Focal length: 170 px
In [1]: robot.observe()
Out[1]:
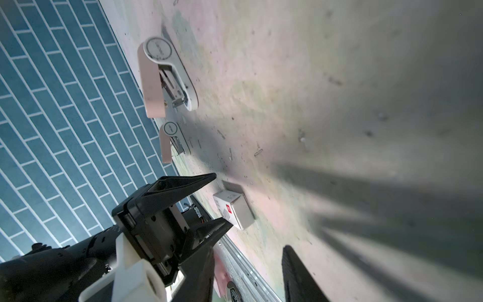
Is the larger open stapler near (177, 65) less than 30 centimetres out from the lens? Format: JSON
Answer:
{"value": true}
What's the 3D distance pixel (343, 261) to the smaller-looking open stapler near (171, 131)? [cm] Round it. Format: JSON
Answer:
{"value_cm": 29}
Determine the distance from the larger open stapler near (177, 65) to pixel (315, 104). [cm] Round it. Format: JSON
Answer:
{"value_cm": 15}
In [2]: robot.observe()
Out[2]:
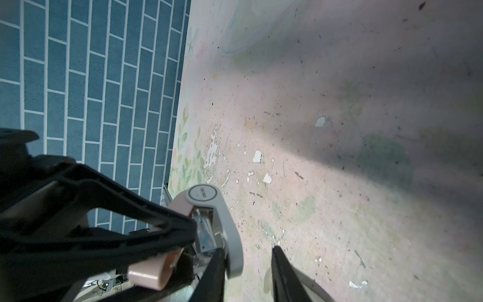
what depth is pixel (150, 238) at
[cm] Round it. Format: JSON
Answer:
{"value_cm": 8}
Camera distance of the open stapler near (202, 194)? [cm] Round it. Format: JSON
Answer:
{"value_cm": 13}
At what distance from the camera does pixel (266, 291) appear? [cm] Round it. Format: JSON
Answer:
{"value_cm": 22}
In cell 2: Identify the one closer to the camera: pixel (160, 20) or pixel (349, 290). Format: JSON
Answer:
{"value": "pixel (349, 290)"}
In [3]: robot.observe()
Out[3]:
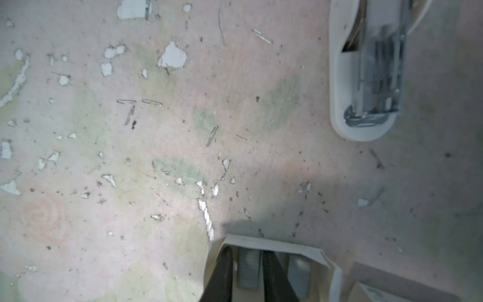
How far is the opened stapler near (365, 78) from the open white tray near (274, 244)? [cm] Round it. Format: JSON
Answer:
{"value_cm": 9}
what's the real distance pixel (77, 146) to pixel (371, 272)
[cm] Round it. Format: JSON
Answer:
{"value_cm": 19}
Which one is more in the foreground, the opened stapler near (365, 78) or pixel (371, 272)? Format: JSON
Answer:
{"value": "opened stapler near (365, 78)"}
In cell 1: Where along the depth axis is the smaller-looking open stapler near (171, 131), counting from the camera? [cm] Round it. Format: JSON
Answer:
{"value_cm": 29}
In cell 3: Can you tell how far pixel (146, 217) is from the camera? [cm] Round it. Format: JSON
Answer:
{"value_cm": 11}
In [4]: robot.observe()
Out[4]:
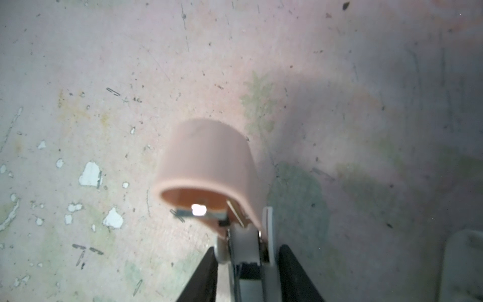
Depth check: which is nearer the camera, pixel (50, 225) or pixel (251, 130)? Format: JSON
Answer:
{"value": "pixel (251, 130)"}
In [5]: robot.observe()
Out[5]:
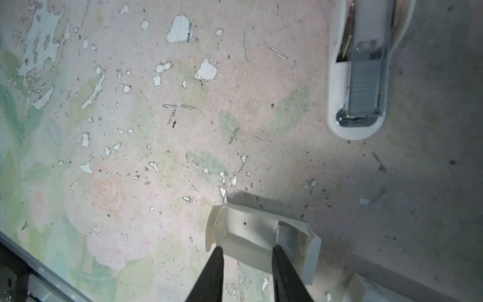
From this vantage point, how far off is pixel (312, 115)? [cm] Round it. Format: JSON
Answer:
{"value_cm": 10}
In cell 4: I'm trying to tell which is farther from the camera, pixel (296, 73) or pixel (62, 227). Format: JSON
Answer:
{"value": "pixel (62, 227)"}
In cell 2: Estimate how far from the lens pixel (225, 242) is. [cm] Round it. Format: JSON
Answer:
{"value_cm": 10}
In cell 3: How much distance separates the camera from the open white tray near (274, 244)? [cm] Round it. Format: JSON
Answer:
{"value_cm": 9}
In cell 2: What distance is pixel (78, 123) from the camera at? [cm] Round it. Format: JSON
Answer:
{"value_cm": 52}
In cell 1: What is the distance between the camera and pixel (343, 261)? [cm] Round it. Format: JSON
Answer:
{"value_cm": 9}
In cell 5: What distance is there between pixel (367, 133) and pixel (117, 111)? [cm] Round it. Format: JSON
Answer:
{"value_cm": 18}
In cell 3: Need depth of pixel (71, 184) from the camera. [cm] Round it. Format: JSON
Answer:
{"value_cm": 11}
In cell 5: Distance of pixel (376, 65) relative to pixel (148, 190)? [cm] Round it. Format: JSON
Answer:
{"value_cm": 17}
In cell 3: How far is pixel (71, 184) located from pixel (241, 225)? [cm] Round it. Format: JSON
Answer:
{"value_cm": 11}
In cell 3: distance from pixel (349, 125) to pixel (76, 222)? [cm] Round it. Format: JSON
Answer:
{"value_cm": 17}
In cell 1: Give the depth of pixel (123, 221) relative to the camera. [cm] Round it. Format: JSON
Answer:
{"value_cm": 16}
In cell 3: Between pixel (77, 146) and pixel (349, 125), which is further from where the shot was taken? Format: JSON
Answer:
{"value": "pixel (77, 146)"}
